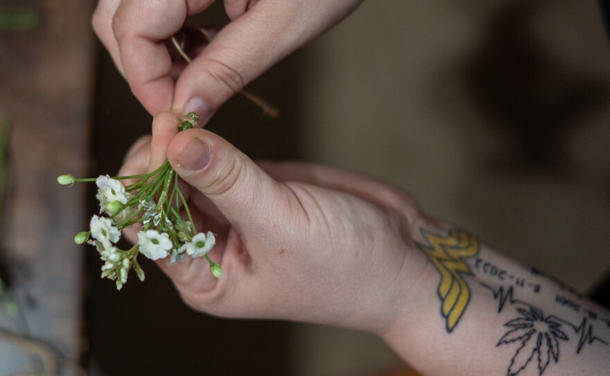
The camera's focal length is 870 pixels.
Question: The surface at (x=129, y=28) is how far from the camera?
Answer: Approximately 15.6 in.

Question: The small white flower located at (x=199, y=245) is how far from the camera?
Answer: Approximately 13.3 in.

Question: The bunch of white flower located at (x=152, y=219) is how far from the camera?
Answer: Approximately 13.5 in.

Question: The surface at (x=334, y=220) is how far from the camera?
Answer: Approximately 15.1 in.

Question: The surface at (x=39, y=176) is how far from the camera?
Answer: Approximately 19.6 in.

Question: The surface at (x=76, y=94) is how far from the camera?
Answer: Approximately 19.8 in.

